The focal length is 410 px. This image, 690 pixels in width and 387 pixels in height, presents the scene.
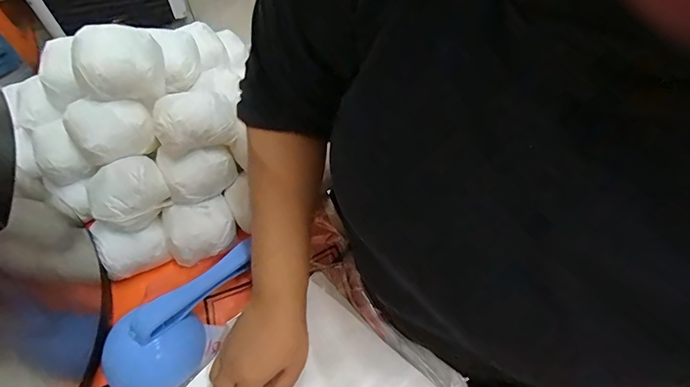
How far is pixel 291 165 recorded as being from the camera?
367mm

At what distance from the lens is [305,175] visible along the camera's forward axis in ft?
1.238

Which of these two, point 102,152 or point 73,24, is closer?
point 102,152

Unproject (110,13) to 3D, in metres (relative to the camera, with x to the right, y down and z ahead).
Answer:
(-0.924, -0.710, 1.603)

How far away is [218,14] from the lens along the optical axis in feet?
6.208

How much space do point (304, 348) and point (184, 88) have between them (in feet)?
1.136

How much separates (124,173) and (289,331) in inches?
9.61

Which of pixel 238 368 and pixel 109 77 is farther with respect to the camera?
pixel 109 77

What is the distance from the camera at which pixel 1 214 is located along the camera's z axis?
0.747ft

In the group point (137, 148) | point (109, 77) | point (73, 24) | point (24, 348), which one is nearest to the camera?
point (24, 348)

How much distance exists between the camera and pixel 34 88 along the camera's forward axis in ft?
1.662

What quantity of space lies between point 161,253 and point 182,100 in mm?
177

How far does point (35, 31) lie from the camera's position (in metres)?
1.598

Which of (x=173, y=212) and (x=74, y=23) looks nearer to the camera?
(x=173, y=212)

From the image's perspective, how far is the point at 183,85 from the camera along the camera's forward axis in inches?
19.93

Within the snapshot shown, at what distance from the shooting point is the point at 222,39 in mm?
610

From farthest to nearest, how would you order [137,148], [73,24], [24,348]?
[73,24], [137,148], [24,348]

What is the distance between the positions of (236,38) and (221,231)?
1.068 ft

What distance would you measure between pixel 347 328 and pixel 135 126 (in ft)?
1.060

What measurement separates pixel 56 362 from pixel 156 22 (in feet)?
5.521

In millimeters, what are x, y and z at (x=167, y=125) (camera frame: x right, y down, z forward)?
(-186, -71, 426)

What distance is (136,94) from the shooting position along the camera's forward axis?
43.8cm

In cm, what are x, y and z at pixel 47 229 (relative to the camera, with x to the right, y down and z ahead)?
(-31.0, 3.8, 42.3)
